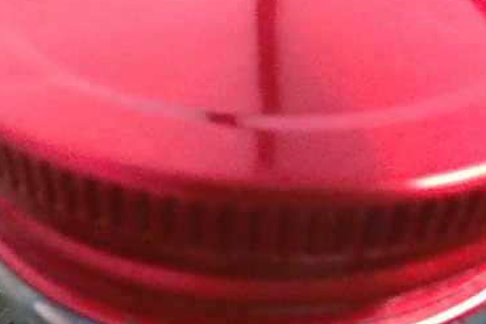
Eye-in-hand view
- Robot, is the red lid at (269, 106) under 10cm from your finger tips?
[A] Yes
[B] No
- A
